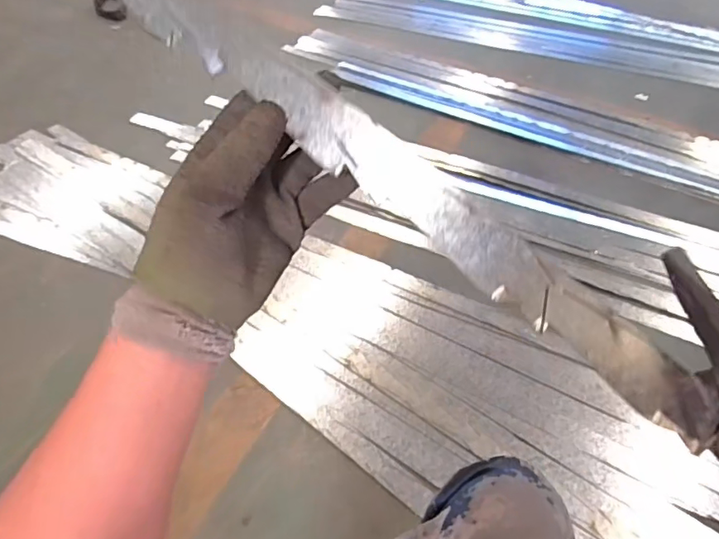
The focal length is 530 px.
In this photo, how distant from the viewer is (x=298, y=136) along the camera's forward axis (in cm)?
34.1

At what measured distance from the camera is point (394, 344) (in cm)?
117.3

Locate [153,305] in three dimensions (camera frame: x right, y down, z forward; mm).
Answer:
(-112, 18, 314)

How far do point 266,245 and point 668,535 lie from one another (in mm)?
925

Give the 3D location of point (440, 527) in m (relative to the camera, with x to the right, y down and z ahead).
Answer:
(0.080, 0.241, 0.526)

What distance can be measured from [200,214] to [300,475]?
32.51 inches

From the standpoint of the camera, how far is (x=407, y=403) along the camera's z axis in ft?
3.588

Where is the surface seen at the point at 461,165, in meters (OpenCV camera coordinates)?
(0.312, -0.317, 1.559)

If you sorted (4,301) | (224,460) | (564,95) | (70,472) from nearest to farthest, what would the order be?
(70,472) < (224,460) < (4,301) < (564,95)

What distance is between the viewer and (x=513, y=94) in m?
1.841

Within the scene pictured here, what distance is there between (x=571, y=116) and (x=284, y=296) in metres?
1.143

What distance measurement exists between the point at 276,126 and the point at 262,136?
1.1 centimetres

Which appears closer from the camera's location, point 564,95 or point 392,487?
point 392,487

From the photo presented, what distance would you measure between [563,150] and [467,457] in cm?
108.6

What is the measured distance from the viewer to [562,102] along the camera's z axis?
1744 millimetres

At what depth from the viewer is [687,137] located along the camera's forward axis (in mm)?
1620

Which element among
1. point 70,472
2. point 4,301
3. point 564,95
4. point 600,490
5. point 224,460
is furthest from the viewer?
point 564,95

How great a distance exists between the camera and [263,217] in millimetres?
355

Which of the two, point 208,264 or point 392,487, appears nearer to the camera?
point 208,264

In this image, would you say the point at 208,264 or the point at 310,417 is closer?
the point at 208,264

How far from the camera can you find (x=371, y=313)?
123.5 cm

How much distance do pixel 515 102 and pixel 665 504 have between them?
1.347 meters

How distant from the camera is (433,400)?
1.086 metres
